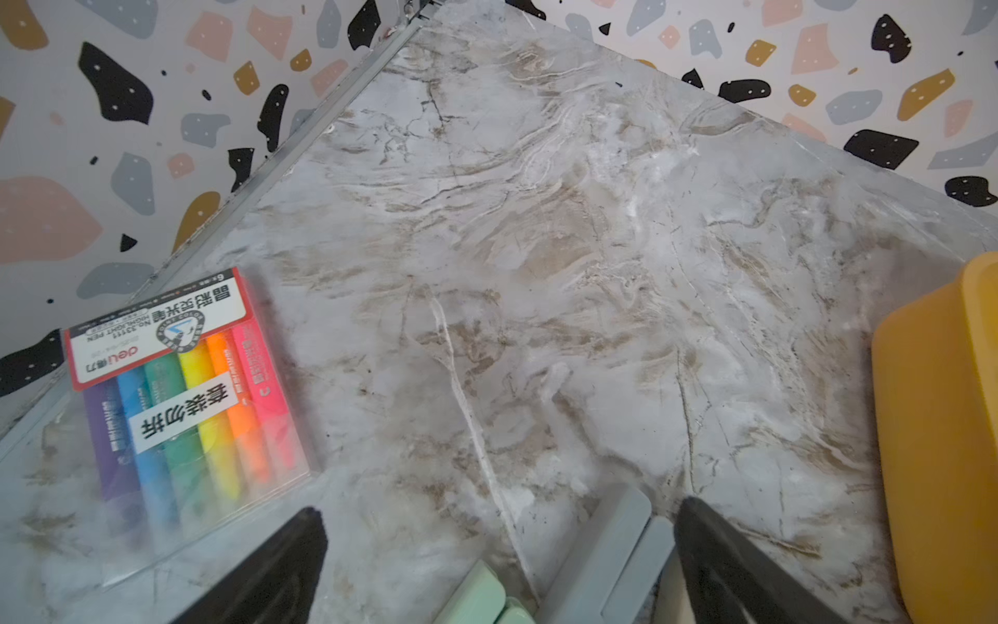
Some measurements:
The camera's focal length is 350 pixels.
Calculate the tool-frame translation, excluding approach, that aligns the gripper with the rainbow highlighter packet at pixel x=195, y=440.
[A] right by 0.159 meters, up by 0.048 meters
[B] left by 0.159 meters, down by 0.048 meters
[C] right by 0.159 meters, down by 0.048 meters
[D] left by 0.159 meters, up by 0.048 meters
B
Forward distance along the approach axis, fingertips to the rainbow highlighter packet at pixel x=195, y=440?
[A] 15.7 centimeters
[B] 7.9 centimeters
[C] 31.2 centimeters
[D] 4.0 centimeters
B
